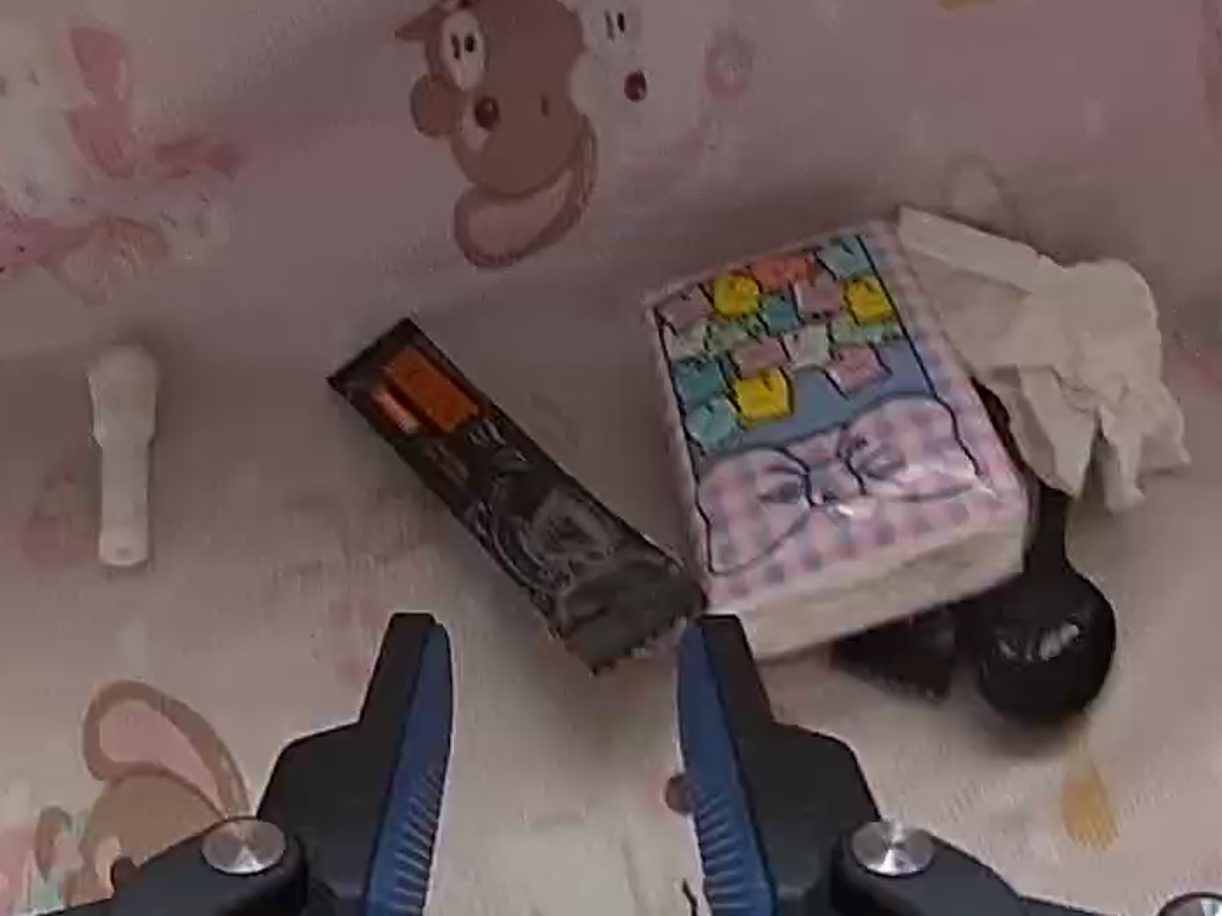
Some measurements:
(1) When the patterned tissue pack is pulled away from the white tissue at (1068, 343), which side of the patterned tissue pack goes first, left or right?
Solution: left
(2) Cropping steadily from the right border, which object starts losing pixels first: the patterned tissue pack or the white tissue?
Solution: the white tissue
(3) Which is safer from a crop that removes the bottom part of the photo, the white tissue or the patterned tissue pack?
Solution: the white tissue
